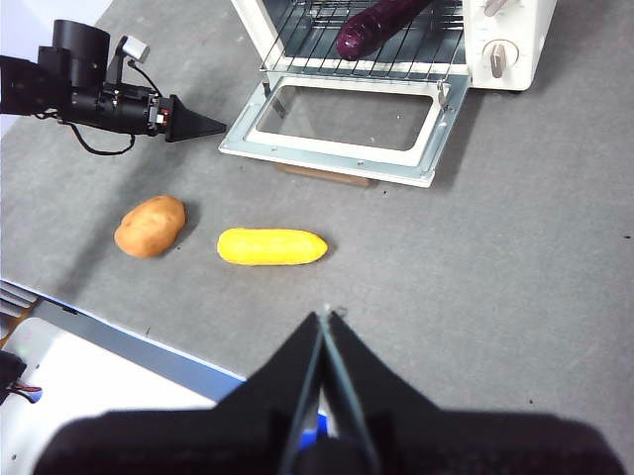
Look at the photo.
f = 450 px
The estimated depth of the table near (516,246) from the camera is 0.46 m.
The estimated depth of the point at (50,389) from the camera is 0.54 m.
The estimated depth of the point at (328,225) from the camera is 0.54 m.
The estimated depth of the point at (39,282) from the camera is 0.64 m.
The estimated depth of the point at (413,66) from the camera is 0.56 m.
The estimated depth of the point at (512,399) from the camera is 0.40 m.
